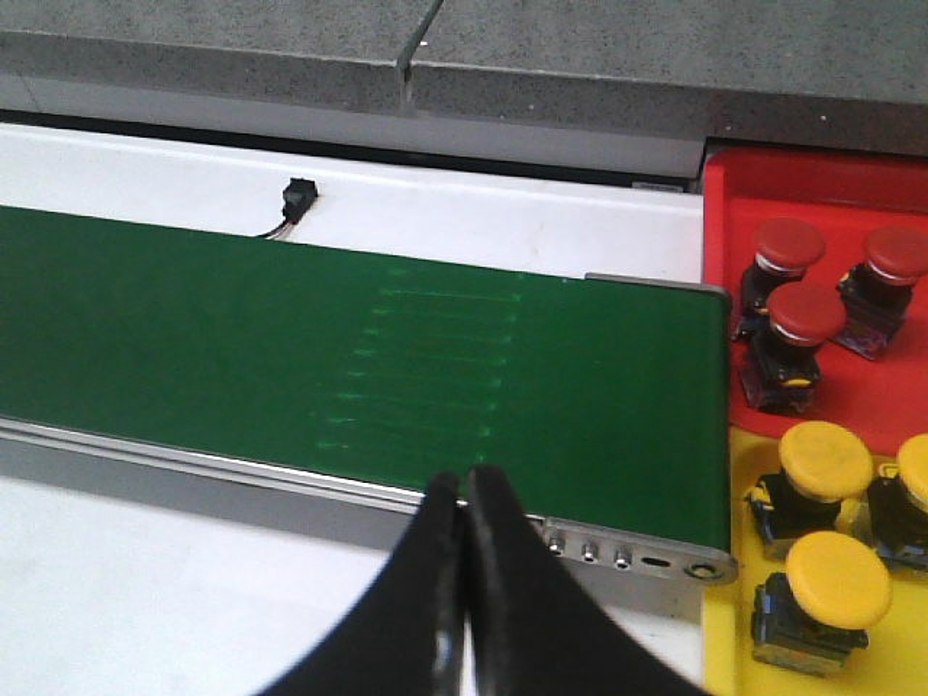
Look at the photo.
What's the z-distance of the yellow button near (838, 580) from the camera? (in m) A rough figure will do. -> 0.28 meters
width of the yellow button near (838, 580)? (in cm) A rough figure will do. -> 4 centimeters
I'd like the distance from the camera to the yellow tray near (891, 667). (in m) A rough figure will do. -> 0.32 meters
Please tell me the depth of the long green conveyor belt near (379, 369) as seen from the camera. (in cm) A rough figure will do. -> 37 centimeters
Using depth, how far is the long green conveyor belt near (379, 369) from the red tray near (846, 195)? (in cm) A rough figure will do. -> 37 centimeters
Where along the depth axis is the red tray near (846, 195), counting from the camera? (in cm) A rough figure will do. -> 52 centimeters
